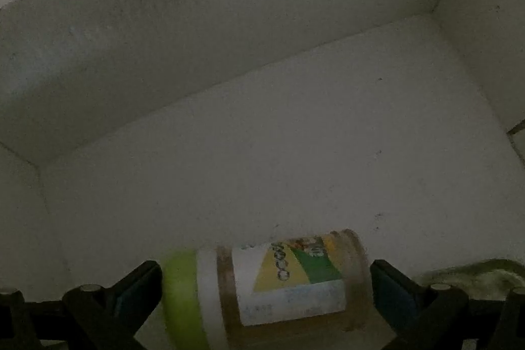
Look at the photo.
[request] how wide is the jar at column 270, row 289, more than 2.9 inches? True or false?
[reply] False
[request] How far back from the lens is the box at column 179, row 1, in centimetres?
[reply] 13.7 centimetres
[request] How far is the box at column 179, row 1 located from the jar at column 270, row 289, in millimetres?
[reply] 116 millimetres
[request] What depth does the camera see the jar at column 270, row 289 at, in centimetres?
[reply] 13.4 centimetres
